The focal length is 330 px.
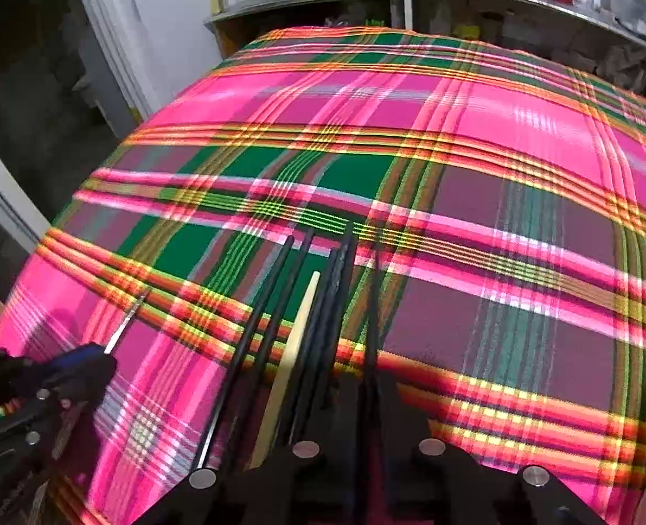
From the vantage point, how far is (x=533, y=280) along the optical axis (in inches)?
5.10

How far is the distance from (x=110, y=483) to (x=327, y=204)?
18.5cm

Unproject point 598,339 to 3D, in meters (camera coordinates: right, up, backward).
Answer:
(0.120, -0.031, -0.107)

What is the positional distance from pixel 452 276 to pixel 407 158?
82 mm

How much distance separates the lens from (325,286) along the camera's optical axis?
150 millimetres

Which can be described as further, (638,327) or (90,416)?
(90,416)

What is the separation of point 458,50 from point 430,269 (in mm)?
315

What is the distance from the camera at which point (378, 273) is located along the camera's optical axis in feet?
0.487

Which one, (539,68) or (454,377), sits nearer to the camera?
(454,377)

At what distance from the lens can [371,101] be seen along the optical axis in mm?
238

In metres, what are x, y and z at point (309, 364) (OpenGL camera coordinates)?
(-0.006, -0.040, -0.130)

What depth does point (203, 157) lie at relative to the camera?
24.0 cm

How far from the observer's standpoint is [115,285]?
0.182m

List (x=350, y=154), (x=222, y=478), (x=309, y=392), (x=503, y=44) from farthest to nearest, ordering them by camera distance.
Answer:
(x=503, y=44) > (x=350, y=154) > (x=309, y=392) > (x=222, y=478)

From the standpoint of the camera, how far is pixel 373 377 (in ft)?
0.380

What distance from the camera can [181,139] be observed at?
0.270 m

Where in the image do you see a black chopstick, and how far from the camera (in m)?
[373, 315], 0.137 m

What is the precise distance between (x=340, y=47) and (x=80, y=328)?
0.395 meters
